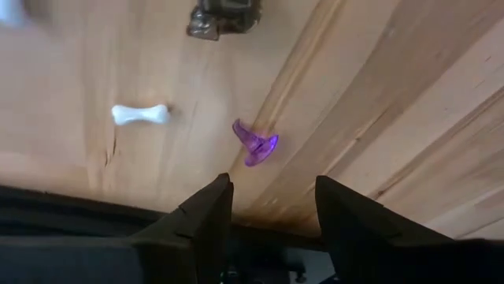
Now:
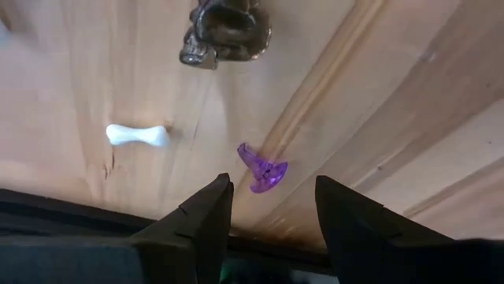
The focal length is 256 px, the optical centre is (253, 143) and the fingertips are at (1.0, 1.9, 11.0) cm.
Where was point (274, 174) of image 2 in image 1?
[267, 147]
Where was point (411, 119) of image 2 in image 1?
[379, 91]
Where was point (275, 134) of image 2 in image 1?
[266, 108]
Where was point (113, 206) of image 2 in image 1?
[111, 196]
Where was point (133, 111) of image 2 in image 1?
[136, 90]
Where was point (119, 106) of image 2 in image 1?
[123, 87]
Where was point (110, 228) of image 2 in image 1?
[108, 220]
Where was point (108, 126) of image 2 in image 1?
[112, 107]
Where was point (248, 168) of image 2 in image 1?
[242, 144]
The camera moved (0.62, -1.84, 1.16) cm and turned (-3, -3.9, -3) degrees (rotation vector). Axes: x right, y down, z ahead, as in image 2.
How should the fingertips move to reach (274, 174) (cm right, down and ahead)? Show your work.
Same point in image 1: (267, 147)
Lens distortion: small
Without the rotation = (267, 147) rotated by (3, 3.9, 3) degrees = (285, 135)
Disparity in y = 135 − 174 = -39 px
Pixels from centre = 135 − 143 = -8 px
Depth = (focal length × move down − pixels from centre × move ahead) ÷ disparity = (256 × (-1.84) − (-8) × 1.16) ÷ (-39) = (-471.04 − (-9.28)) ÷ (-39) = -461.76 ÷ (-39) = 11.8 cm
Right of the camera = (x − centre x) × depth ÷ focal length = (274 − 253) × 11.8 ÷ 256 = 1.0 cm
Down from the camera = (y − centre y) × depth ÷ focal length = (174 − 143) × 11.8 ÷ 256 = 1.4 cm
From the fingertips = (right, down, depth) − fingertips = (1.0, 1.4, 11.8) − (1.0, 1.9, 11.0) = (0.0, -0.5, 0.8) cm
Is that point where the fingertips would close? maybe
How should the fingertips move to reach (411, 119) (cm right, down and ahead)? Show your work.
Same point in image 1: (379, 91)
Lens distortion: small
Without the rotation = (379, 91) rotated by (3, 3.9, 3) degrees = (406, 82)
Disparity in y = 82 − 119 = -37 px
Pixels from centre = 82 − 143 = -61 px
Depth = (focal length × move down − pixels from centre × move ahead) ÷ disparity = (256 × (-1.84) − (-61) × 1.16) ÷ (-37) = (-471.04 − (-70.76)) ÷ (-37) = -400.28 ÷ (-37) = 10.8 cm
Right of the camera = (x − centre x) × depth ÷ focal length = (411 − 253) × 10.8 ÷ 256 = 6.7 cm
Down from the camera = (y − centre y) × depth ÷ focal length = (119 − 143) × 10.8 ÷ 256 = -1.0 cm
From the fingertips = (right, down, depth) − fingertips = (6.7, -1.0, 10.8) − (1.0, 1.9, 11.0) = (5.7, -2.9, -0.2) cm
Is that point where the fingertips would close? no
